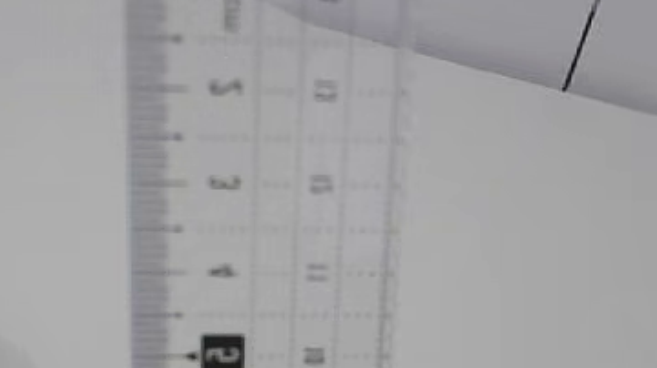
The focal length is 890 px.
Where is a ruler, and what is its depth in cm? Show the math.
Pixel: (265, 248)
Opposite edges: (134, 320), (391, 320)
Span in pixels = 391 − 134 = 257 px
True span ≈ 3.1 cm
Depth = focal length × true span / span in pixels = 890 × 3.1 / 257 = 10.7 cm
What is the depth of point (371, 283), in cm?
10.9
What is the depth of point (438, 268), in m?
0.50
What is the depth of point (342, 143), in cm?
10.5
